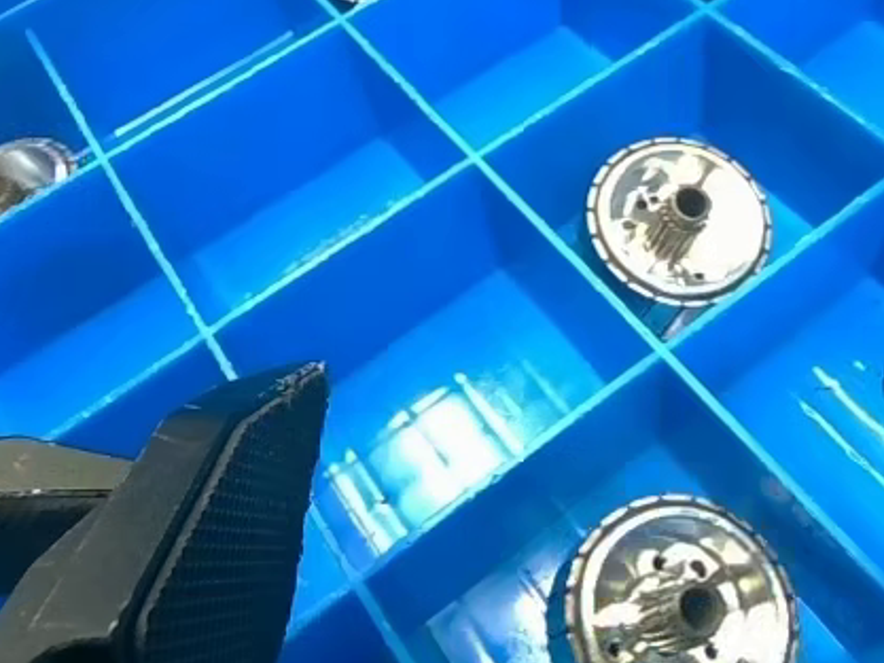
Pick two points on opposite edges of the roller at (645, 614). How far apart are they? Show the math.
True size ≈ 3.4 cm
Endpoints: (550, 599), (796, 640)
Size in the image = √((796 − 550)² + (640 − 599)²) = 249 px
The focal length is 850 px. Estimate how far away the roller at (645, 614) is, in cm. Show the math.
Distance from the camera = focal length × true size / size in the image = 850 × 3.4 / 249 = 11.6 cm
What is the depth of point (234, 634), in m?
0.07
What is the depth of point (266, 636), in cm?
8.2
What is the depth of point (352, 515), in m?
0.16
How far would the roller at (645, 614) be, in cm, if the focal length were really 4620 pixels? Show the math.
Distance from the camera = focal length × true size / size in the image = 4620 × 3.4 / 249 = 63.1 cm
